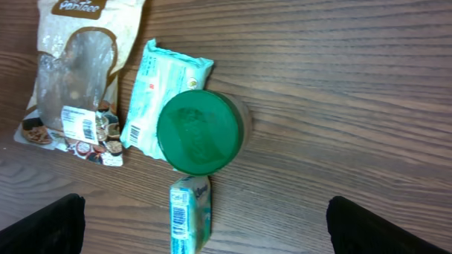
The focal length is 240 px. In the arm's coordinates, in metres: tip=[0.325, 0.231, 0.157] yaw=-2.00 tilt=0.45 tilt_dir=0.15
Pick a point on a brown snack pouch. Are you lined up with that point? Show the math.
Brown snack pouch: pixel (91, 15)
Spot straight below the gripper: (253, 144)
Offset right in the image ≈ -0.178 m
Offset up in the image ≈ 0.142 m
Image right, in the arm's axes = (cos(yaw), sin(yaw)) = (cos(-2.00), sin(-2.00)) = (-0.416, -0.909)
Image up, in the arm's axes = (-sin(yaw), cos(yaw)) = (0.909, -0.416)
Move = offset right · image right + offset up · image up = -0.178 · (-0.416, -0.909) + 0.142 · (0.909, -0.416) = (0.203, 0.103) m
Goal = tip + move = (0.325, 0.231) + (0.203, 0.103) = (0.528, 0.334) m
Distance to move = √(0.203² + 0.103²) = 0.228 m
Lined up (within 0.02 m)? 0.228 ≥ 0.02, so no
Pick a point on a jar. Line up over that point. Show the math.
Jar: pixel (204, 120)
Spot straight below the gripper: (253, 144)
Offset right in the image ≈ -0.028 m
Offset up in the image ≈ 0.029 m
Image right, in the arm's axes = (cos(yaw), sin(yaw)) = (cos(-2.00), sin(-2.00)) = (-0.416, -0.909)
Image up, in the arm's axes = (-sin(yaw), cos(yaw)) = (0.909, -0.416)
Move = offset right · image right + offset up · image up = -0.028 · (-0.416, -0.909) + 0.029 · (0.909, -0.416) = (0.038, 0.013) m
Goal = tip + move = (0.325, 0.231) + (0.038, 0.013) = (0.363, 0.244) m
Distance to move = √(0.038² + 0.013²) = 0.040 m
Lined up before moving (within 0.02 m)? 0.040 ≥ 0.02, so no
